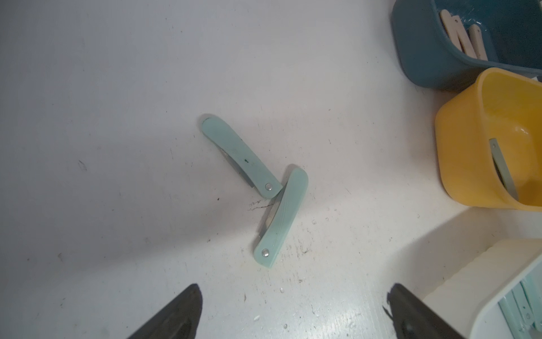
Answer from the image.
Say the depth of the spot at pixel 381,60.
27.7 cm
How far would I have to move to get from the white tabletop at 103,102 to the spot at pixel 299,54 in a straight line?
21.2 cm
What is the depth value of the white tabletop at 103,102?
17.2 cm
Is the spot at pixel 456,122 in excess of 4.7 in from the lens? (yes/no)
yes
